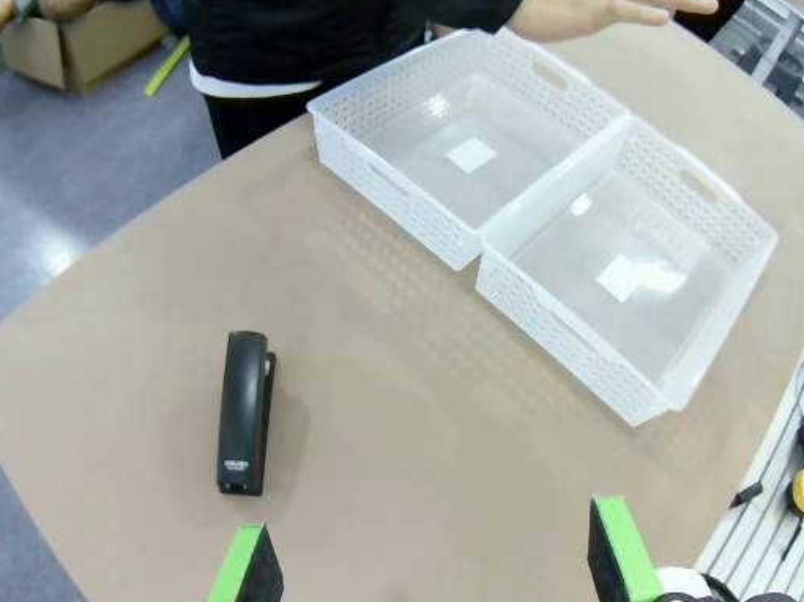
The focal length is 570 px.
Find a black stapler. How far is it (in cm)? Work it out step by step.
Location: (248, 386)
Endpoints: (236, 494), (253, 333)
Apparent size = √((253 − 236)² + (494 − 333)²) = 162 px
Real size ≈ 11.8 cm
Depth = focal length × real size ÷ apparent size = 570 × 11.8 ÷ 162 = 41.5 cm
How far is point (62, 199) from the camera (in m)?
1.64
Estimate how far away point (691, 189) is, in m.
0.56
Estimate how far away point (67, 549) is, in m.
0.38
